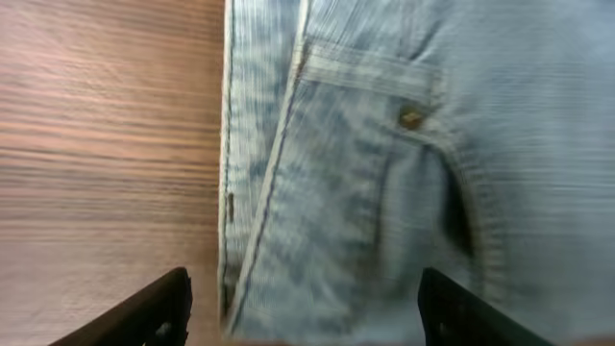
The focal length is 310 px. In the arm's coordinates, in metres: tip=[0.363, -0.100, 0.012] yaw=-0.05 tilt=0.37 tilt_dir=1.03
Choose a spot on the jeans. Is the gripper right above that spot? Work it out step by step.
Jeans: pixel (398, 86)
Spot straight below the gripper: (294, 253)
Offset right in the image ~ 0.039 m
Offset up in the image ~ 0.064 m
Image right, in the arm's axes = (cos(yaw), sin(yaw)) = (cos(-0.05), sin(-0.05)) = (0.999, -0.050)
Image up, in the arm's axes = (-sin(yaw), cos(yaw)) = (0.050, 0.999)
Move = offset right * image right + offset up * image up = 0.039 * (0.999, -0.050) + 0.064 * (0.050, 0.999) = (0.042, 0.062) m
Goal = tip + move = (0.363, -0.100) + (0.042, 0.062) = (0.405, -0.038) m
Distance to move = sqrt(0.042**2 + 0.062**2) = 0.075 m
Lined up (within 0.02 m)? 0.075 >= 0.02, so no
